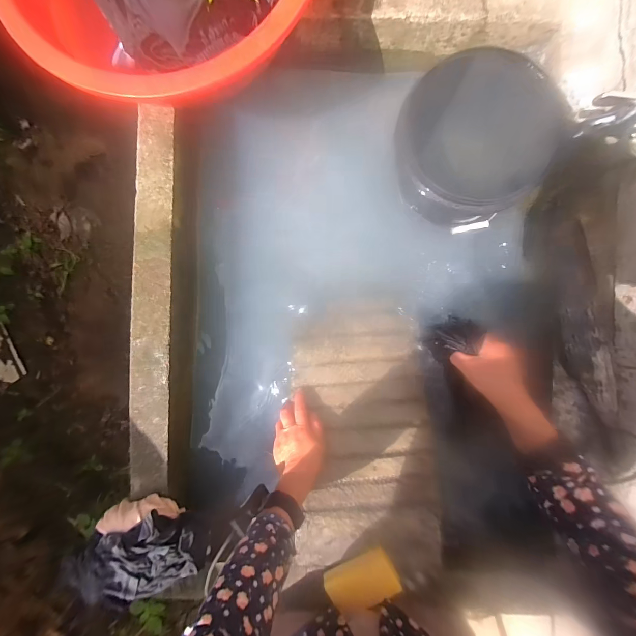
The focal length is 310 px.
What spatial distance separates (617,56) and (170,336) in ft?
2.963

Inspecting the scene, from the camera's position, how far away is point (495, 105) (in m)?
0.546

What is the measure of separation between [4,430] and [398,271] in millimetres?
1463

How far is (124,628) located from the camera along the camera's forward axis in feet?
3.894

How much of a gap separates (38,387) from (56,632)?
2.682 ft

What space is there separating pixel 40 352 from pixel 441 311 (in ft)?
4.827

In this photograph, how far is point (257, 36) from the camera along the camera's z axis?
16.19 inches

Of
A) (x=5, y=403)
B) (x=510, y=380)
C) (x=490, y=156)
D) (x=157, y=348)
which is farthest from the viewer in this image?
(x=5, y=403)

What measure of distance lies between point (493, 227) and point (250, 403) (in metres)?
0.607

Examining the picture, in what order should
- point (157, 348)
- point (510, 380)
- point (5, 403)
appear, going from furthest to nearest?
1. point (5, 403)
2. point (157, 348)
3. point (510, 380)

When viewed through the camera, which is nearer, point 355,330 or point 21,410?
point 355,330

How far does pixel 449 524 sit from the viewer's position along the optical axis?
0.623 metres

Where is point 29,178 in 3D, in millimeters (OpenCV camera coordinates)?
(-1215, -588, 1301)

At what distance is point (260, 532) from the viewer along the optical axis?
40.5 centimetres

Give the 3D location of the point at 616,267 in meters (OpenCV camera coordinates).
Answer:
(0.487, -0.083, 0.505)

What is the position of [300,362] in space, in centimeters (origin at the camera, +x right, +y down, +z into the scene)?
(-3.4, 8.9, 61.5)

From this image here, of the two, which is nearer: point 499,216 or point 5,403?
point 499,216

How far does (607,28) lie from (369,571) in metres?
1.022

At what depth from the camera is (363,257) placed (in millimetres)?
636

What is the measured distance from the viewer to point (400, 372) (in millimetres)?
600

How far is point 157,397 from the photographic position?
20.77 inches

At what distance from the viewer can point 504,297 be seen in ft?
2.026
